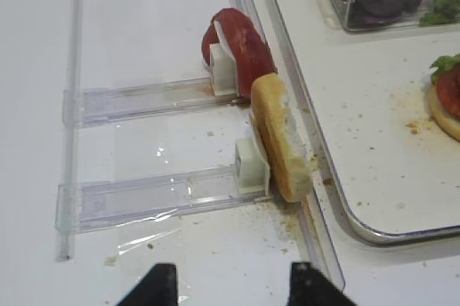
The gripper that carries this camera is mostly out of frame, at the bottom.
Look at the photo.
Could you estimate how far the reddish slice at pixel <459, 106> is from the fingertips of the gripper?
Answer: From the fingertips, the distance to the reddish slice at pixel <459, 106> comes to 11.5 in.
